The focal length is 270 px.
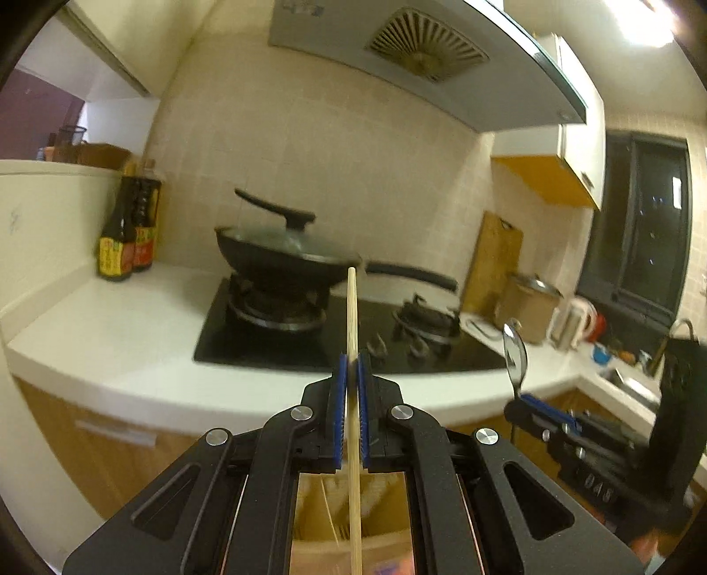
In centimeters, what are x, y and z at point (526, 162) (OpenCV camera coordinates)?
(70.0, -52.9, 84.3)

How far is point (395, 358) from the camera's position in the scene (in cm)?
50.6

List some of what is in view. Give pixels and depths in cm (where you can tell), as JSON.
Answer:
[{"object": "basket", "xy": [318, 518]}, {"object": "cutting board", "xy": [493, 261], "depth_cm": 108.6}, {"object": "white counter", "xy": [111, 327]}, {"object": "chopstick", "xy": [352, 319]}, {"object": "spoon", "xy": [515, 350]}, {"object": "wok", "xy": [283, 257], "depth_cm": 42.0}]

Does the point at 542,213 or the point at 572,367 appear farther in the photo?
the point at 542,213

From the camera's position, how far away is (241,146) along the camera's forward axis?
67.0 cm

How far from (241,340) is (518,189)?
1306 millimetres

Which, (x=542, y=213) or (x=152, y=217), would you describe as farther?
(x=542, y=213)

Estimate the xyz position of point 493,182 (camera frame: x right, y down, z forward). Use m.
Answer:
(0.613, -0.487, 1.000)

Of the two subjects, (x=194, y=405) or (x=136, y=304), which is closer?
(x=194, y=405)

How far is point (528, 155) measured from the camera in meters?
0.77

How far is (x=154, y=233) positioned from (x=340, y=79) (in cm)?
73.8

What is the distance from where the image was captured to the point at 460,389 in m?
0.45

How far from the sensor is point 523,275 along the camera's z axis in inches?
35.00

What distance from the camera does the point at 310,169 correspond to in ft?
2.51

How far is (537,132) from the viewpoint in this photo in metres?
0.72

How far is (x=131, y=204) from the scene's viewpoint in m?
0.46

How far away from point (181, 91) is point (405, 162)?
2.615ft

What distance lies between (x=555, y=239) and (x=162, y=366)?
1605mm
